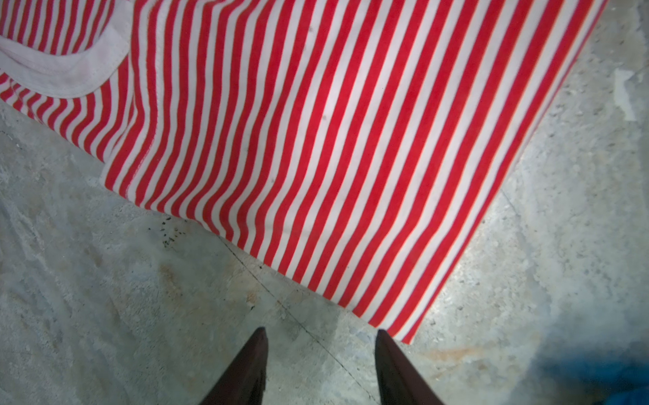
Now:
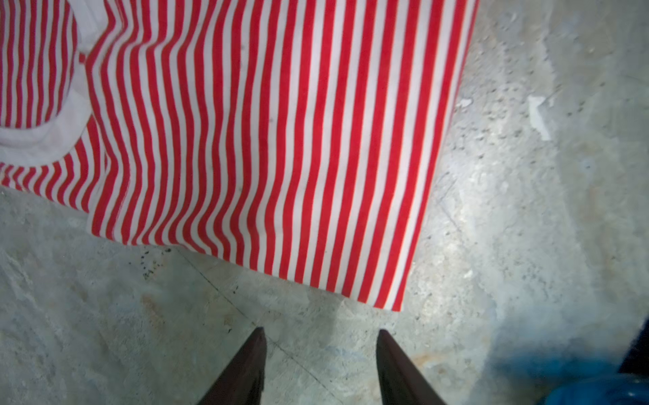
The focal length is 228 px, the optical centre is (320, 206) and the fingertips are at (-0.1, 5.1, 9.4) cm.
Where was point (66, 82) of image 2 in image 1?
[103, 16]
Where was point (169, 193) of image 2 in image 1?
[194, 164]
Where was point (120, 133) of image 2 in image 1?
[155, 86]
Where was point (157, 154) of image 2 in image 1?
[190, 119]
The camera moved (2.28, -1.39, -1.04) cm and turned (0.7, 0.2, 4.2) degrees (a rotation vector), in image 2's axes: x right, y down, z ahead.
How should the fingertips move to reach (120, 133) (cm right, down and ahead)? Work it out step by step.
Same point in image 1: (155, 86)
Lens distortion: small
Corrected for the turn = (155, 86) rotated by (-0.7, -0.2, -4.2) degrees = (147, 102)
Shift in y = 102 − 133 = -31 px
Pixels from centre = 102 − 206 = -104 px
Depth = (focal length × move down − pixels from centre × move ahead) / shift = (228 × (-1.39) − (-104) × (-1.04)) / (-31) = (-316.92 − 108.16) / (-31) = -425.08 / (-31) = 13.7 cm
Right of the camera ≈ -12.0 cm
Down from the camera ≈ -4.2 cm
Offset = (right, down, depth) − fingertips = (-12.0, -4.2, 13.7) − (-0.1, 5.1, 9.4) = (-11.9, -9.3, 4.3) cm
Between the fingers? no
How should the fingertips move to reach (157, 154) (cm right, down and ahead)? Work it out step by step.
Same point in image 1: (190, 119)
Lens distortion: small
Corrected for the turn = (190, 119) rotated by (-0.7, -0.2, -4.2) degrees = (184, 132)
Shift in x = 184 − 157 = 27 px
Pixels from centre = 184 − 320 = -136 px
Depth = (focal length × move right − pixels from centre × move ahead) / shift = (228 × 2.28 − (-136) × (-1.04)) / 27 = (519.84 − 141.44) / 27 = 378.4 / 27 = 14.0 cm
Right of the camera ≈ -10.0 cm
Down from the camera ≈ -3.0 cm
Offset = (right, down, depth) − fingertips = (-10.0, -3.0, 14.0) − (-0.1, 5.1, 9.4) = (-9.9, -8.1, 4.6) cm
Between the fingers? no
